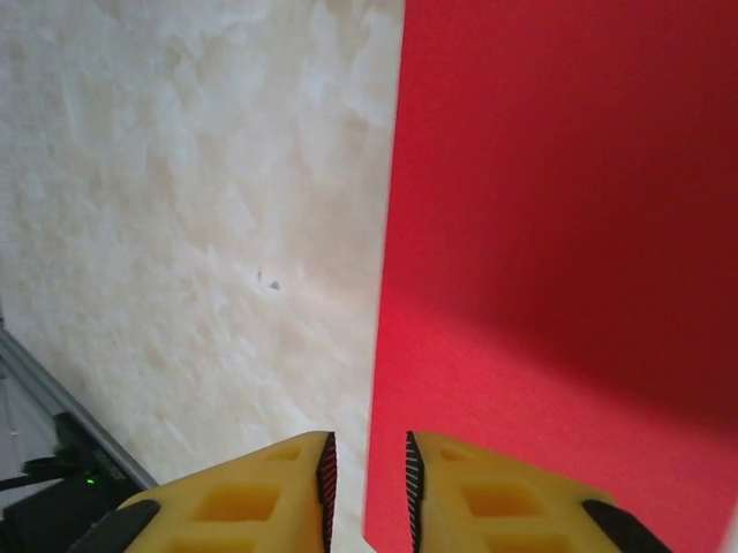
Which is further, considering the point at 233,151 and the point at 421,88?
the point at 233,151

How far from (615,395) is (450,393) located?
0.047 metres

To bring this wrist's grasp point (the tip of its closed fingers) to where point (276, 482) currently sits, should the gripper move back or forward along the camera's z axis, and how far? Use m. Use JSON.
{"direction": "back", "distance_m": 0.024}

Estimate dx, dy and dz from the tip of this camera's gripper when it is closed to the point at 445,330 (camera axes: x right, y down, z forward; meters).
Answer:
(0.022, -0.021, 0.044)

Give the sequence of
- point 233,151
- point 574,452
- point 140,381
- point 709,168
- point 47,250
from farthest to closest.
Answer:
1. point 47,250
2. point 140,381
3. point 233,151
4. point 574,452
5. point 709,168

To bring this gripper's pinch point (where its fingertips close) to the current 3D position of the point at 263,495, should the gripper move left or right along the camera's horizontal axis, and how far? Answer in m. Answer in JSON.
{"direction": "left", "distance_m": 0.017}

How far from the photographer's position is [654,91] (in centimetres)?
9.3

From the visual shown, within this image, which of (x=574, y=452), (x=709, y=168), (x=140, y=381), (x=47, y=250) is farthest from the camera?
(x=47, y=250)

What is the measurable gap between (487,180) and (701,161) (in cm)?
4.6

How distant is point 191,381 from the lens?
24.6cm

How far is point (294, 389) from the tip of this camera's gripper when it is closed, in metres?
0.103

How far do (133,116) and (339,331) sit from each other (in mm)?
161

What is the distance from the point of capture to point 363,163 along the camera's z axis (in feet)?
0.472

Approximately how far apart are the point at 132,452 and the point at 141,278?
14.8 cm

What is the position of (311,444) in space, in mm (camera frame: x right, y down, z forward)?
(-10, 29, 82)

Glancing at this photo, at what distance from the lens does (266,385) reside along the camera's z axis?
0.202 metres

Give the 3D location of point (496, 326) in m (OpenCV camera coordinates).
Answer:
(0.035, 0.013, 0.126)

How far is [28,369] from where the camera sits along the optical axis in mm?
464

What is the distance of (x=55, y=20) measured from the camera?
260 mm

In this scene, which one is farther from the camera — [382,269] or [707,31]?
[382,269]

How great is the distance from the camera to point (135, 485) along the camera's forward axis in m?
0.333

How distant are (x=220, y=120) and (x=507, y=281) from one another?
133 mm

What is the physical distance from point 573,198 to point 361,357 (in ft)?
0.290

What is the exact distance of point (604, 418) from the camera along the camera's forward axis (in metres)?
0.113

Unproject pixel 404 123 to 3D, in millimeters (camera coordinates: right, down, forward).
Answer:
(10, -46, 131)

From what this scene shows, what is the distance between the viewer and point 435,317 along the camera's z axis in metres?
0.138
